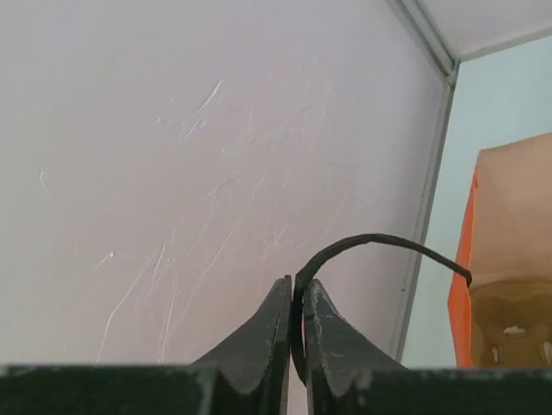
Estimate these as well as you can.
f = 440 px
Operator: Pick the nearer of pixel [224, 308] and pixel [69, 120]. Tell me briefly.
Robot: The nearer one is pixel [69, 120].
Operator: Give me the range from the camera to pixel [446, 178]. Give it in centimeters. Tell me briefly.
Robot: Depth: 59.0 cm.
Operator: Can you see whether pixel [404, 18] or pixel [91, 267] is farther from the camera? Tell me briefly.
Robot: My answer is pixel [404, 18].
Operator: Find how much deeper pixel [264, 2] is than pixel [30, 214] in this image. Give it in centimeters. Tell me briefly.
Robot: Just about 15.8 cm.
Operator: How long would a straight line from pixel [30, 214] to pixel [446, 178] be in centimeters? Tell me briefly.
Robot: Approximately 49.2 cm.
